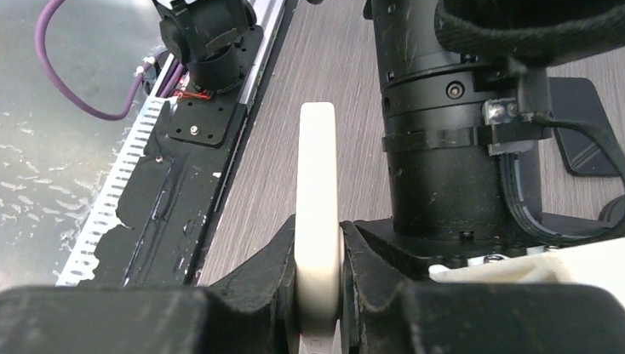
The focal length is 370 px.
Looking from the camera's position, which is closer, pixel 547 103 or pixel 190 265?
pixel 547 103

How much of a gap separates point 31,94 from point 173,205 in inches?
10.14

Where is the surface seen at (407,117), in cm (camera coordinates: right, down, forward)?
(3.4, -2.2, 13.3)

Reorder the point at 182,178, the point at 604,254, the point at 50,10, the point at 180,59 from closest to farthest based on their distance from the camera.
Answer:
the point at 604,254, the point at 50,10, the point at 180,59, the point at 182,178

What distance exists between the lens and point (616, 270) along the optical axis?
0.189 ft

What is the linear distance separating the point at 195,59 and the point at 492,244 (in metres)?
0.37

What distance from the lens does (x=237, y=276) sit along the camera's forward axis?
0.287 feet

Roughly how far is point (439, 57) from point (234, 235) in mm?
328

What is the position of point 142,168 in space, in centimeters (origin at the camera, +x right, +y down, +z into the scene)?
(-19.8, -1.0, 43.8)

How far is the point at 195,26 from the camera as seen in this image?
36.5 centimetres

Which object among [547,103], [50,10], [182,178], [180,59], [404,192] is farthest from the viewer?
[182,178]

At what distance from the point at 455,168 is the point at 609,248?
0.211 ft

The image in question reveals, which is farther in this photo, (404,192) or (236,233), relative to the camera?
(236,233)

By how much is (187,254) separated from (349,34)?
36.9 cm

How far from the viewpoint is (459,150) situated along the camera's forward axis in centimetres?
12.2

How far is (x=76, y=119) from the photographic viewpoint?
472mm

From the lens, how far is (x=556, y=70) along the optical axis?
0.49 metres

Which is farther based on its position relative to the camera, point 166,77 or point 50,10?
point 166,77

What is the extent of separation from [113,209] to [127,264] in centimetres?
6.7

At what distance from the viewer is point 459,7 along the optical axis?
0.363ft

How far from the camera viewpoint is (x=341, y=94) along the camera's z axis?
0.48 metres

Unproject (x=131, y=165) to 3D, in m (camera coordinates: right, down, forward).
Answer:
(-0.213, -0.013, 0.442)

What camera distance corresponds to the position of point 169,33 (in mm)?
373
